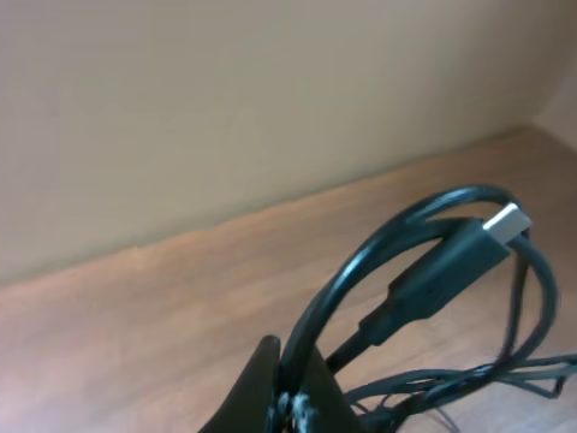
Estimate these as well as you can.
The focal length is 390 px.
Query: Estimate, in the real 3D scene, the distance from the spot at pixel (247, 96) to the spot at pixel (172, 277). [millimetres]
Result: From the spot at pixel (247, 96) to the spot at pixel (172, 277) it is 290 millimetres.
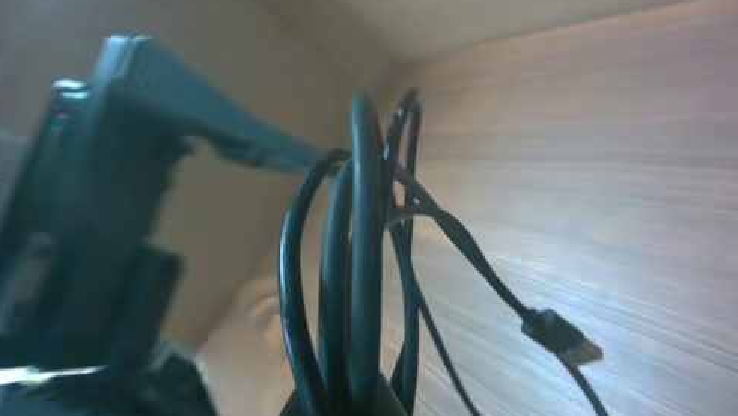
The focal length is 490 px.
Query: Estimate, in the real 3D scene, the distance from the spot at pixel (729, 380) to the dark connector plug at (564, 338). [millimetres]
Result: From the spot at pixel (729, 380) to the dark connector plug at (564, 338) it is 118 millimetres.
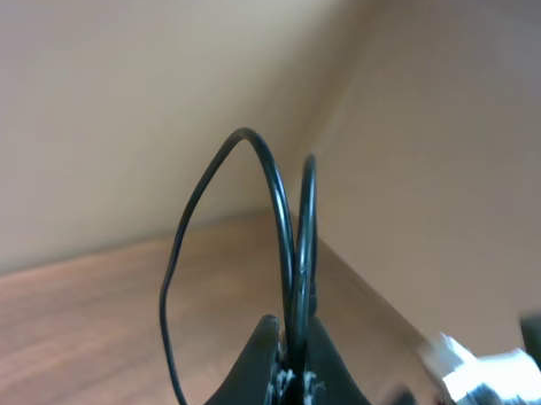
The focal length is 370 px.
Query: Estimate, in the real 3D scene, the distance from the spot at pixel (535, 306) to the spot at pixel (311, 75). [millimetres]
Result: From the spot at pixel (535, 306) to the spot at pixel (311, 75) it is 659 millimetres.
